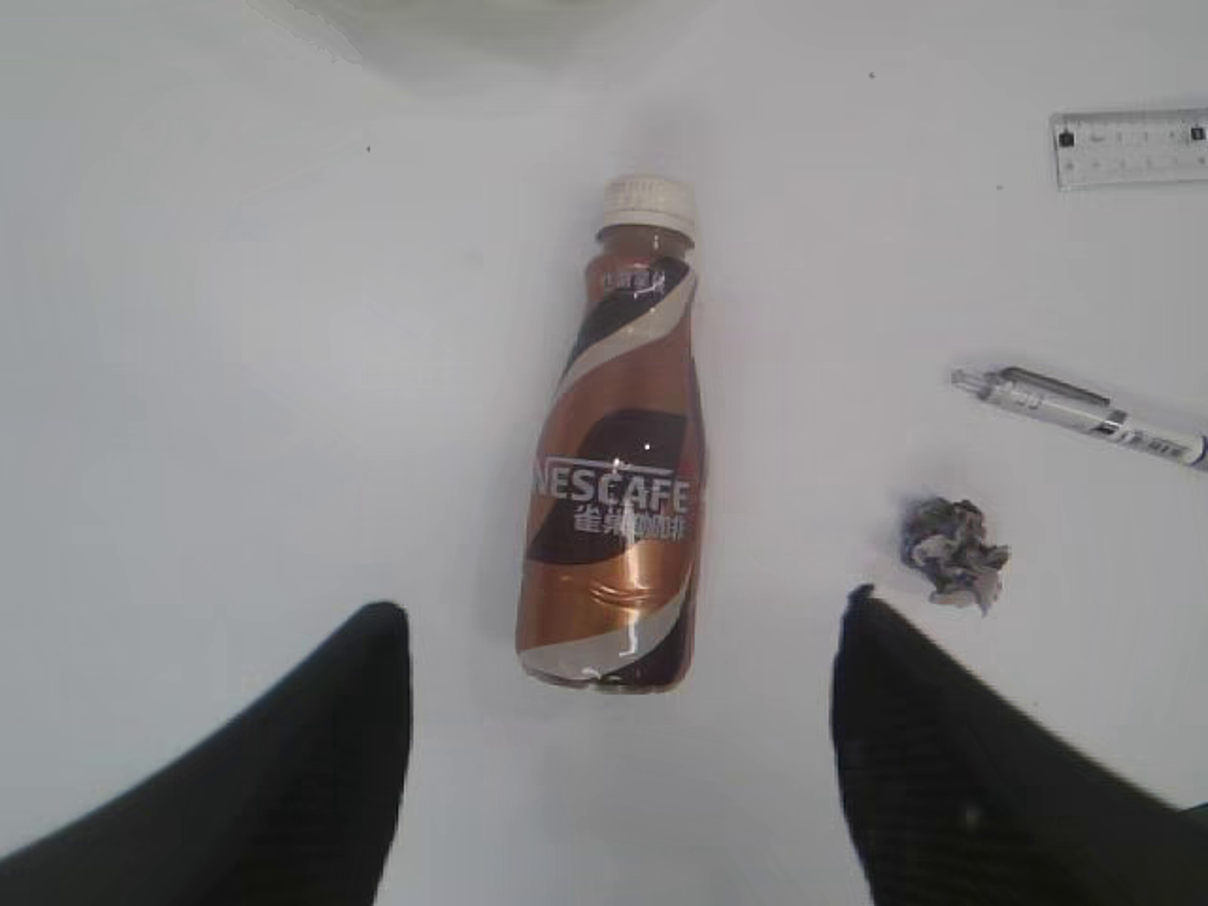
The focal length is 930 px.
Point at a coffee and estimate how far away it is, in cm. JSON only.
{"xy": [620, 472], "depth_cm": 28.1}
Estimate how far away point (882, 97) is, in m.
0.351
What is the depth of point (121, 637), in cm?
32.2
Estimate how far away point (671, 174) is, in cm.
34.4
